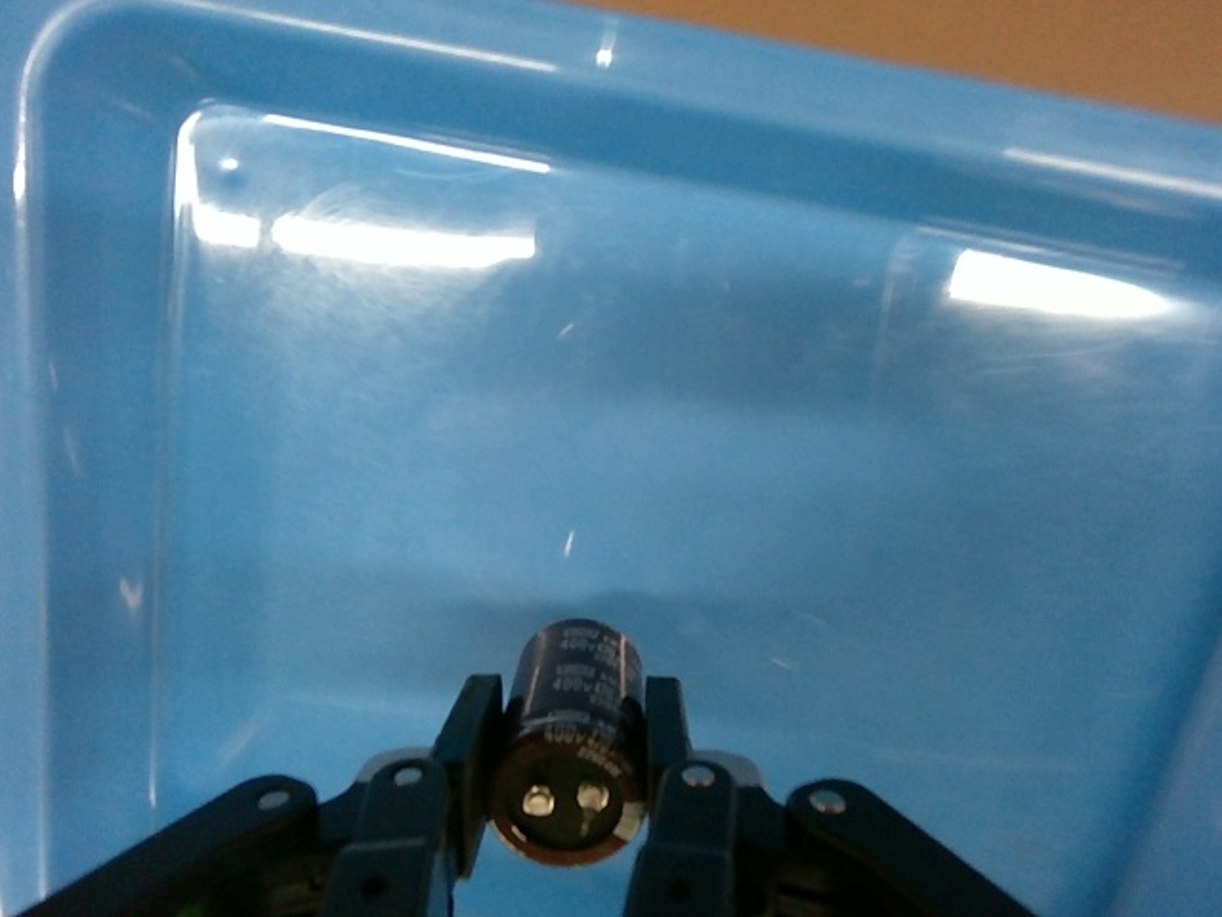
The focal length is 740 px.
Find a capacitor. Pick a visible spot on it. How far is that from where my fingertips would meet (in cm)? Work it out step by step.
Where the fingertips would meet: at (570, 746), depth: about 16.4 cm
Capacitor: at (569, 740), depth: about 12.6 cm
Ahead = object depth - fingertip depth = 12.6 - 16.4 = -3.8 cm
Right of the fingertips: about 0.2 cm
Down from the fingertips: about -1.6 cm
Total distance = sqrt(ahead^2 + right^2 + down^2) = sqrt((-3.8)^2 + 0.2^2 + (-1.6)^2) = 4.1 cm
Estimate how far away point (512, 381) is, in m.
0.185
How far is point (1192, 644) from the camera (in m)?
0.199
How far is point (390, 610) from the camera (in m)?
0.200
